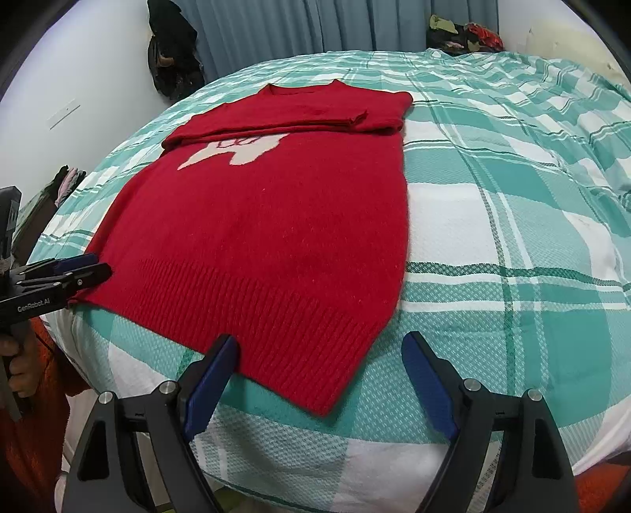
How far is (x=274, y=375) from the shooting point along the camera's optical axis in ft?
0.315

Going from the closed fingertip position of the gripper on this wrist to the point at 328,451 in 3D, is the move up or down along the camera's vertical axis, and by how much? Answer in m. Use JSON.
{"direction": "down", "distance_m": 0.039}

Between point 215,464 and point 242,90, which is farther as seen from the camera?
point 242,90

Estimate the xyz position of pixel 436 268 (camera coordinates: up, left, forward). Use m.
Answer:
(0.002, -0.060, 0.114)

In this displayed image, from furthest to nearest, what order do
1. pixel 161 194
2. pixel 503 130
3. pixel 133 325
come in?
pixel 503 130 > pixel 161 194 > pixel 133 325

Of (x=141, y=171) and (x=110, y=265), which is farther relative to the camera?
(x=141, y=171)

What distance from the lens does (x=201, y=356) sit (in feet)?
0.343

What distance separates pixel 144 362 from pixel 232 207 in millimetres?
116

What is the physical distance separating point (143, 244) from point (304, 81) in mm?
514

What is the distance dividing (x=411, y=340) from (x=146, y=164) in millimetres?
440

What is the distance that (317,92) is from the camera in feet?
1.110

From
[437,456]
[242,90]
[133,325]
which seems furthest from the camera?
[242,90]

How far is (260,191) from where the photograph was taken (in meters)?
0.164

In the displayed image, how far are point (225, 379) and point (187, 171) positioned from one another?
212mm

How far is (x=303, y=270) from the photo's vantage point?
12.0 centimetres

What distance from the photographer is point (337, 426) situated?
0.275ft

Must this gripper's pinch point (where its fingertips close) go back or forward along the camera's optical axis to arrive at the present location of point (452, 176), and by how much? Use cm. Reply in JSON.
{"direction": "forward", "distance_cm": 3.1}

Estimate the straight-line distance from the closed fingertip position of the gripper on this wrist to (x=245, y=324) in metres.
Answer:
0.042

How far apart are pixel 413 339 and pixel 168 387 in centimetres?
9.5

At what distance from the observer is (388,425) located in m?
0.080

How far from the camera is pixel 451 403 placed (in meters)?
0.060

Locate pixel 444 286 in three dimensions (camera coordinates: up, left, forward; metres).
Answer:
(-0.007, -0.061, 0.107)

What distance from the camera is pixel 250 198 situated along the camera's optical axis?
0.160 metres

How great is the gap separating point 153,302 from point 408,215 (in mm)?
164

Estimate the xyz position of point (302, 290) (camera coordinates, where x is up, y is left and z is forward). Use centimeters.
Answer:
(-0.9, 0.8, 11.3)

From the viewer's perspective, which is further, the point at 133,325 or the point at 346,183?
the point at 346,183

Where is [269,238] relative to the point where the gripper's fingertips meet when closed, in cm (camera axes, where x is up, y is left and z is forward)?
(5.5, 2.9, 0.6)
